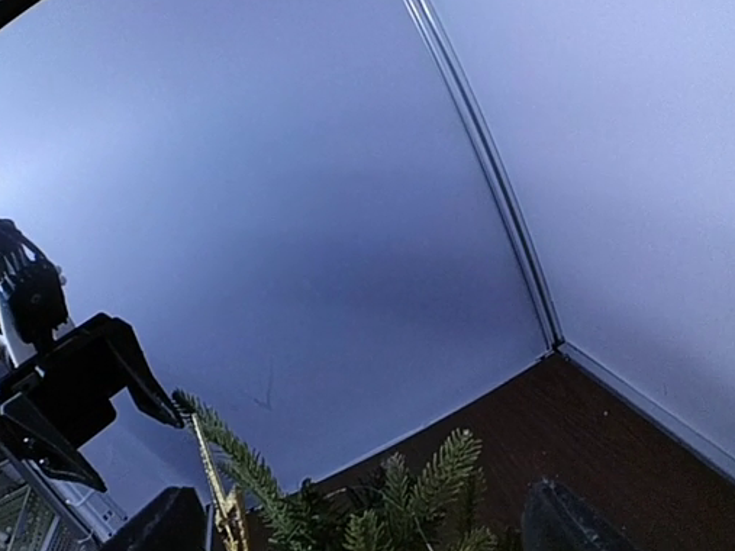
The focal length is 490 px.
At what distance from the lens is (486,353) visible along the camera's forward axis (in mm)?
875

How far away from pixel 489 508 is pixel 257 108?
0.657 metres

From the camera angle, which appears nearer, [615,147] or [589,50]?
[589,50]

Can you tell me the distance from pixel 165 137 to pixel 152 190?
0.083 meters

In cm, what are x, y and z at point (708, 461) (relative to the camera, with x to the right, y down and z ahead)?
(42.4, 23.6, 48.3)

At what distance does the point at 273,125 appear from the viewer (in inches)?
27.58

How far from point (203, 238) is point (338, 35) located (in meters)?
0.373

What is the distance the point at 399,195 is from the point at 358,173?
0.074 m

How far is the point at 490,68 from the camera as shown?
0.644 metres

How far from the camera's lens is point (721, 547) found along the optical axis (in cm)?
37.6

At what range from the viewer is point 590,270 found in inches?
26.16

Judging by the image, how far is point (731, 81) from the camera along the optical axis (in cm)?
28.6

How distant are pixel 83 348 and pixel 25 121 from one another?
56.2 cm

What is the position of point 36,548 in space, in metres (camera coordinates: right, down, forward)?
(-0.636, 0.542, 0.705)

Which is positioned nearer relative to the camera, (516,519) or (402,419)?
(516,519)

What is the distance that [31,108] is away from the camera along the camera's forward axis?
1.995 ft

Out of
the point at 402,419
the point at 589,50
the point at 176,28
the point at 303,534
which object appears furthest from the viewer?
the point at 402,419

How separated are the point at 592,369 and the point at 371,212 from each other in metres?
0.450

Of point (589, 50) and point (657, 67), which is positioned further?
point (589, 50)

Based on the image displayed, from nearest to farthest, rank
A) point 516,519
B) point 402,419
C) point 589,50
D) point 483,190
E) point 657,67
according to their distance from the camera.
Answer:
point 657,67 → point 589,50 → point 516,519 → point 483,190 → point 402,419

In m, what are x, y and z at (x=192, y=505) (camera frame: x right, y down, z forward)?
(-0.038, 0.051, 0.096)

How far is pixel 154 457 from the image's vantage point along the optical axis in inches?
31.72

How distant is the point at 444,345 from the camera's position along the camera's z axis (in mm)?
852
